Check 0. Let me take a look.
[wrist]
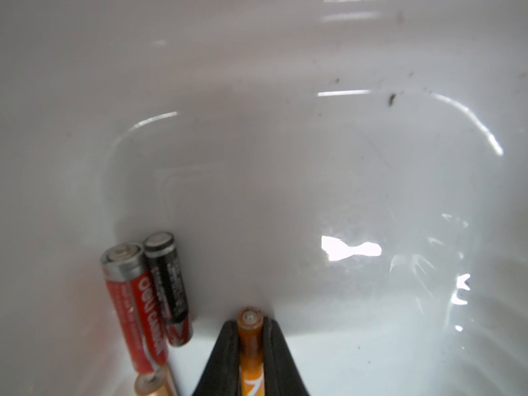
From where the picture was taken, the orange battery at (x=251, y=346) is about 8.4 centimetres away.
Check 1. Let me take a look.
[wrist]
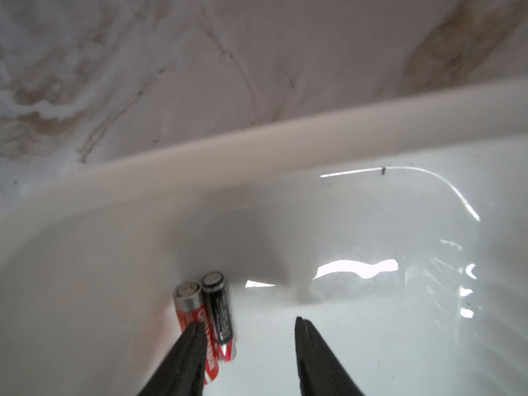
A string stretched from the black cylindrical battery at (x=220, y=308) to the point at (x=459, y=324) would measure 11.1 centimetres.
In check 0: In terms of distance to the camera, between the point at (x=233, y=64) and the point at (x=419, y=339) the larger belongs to the point at (x=419, y=339).
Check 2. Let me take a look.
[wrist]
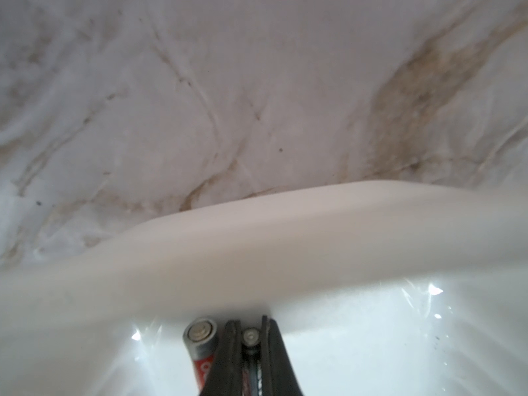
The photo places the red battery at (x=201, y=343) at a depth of 8.2 centimetres.
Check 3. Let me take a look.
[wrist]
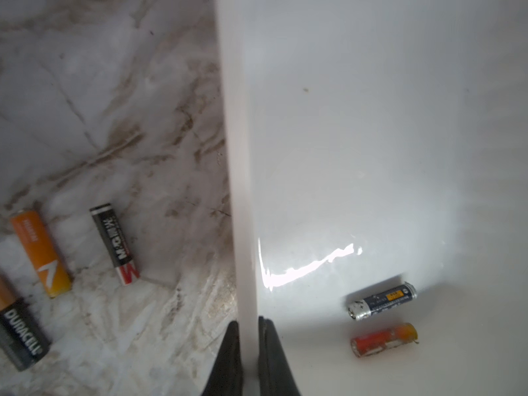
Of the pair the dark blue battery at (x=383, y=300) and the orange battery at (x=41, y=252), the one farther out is the dark blue battery.
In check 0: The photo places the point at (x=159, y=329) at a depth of 8.1 centimetres.
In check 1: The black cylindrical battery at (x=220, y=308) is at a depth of 10.2 centimetres.
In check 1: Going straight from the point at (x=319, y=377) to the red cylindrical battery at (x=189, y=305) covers 6.1 centimetres.
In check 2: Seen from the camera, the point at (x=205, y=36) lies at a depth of 7.3 centimetres.
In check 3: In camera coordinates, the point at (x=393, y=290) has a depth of 15.0 centimetres.
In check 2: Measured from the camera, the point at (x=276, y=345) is 7.6 centimetres away.
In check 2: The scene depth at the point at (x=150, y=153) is 8.0 centimetres.
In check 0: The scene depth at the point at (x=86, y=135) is 6.8 centimetres.
